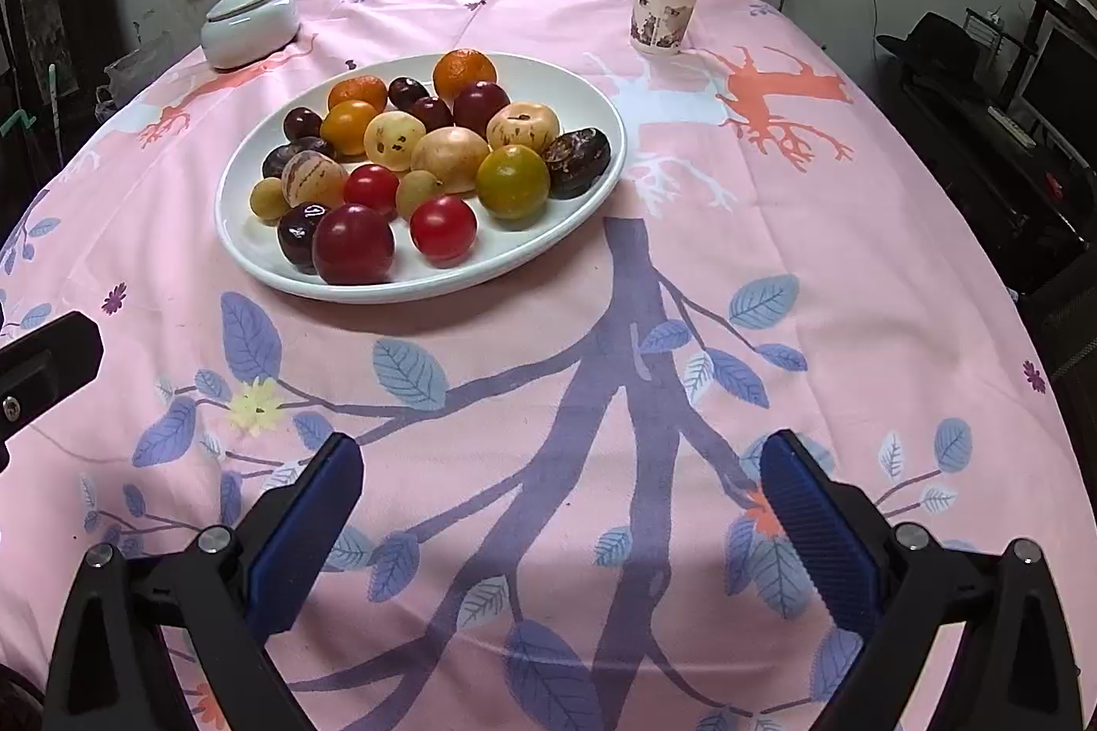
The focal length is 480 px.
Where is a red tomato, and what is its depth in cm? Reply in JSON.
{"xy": [444, 228], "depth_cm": 22.2}
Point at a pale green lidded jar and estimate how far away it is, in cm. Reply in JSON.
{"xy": [251, 16], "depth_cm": 41.2}
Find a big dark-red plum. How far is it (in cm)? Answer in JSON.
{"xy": [354, 244], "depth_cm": 20.0}
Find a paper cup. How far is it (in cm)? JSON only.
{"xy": [665, 9], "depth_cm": 39.5}
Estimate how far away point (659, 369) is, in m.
0.207
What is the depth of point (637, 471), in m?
0.176
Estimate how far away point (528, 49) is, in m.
0.432
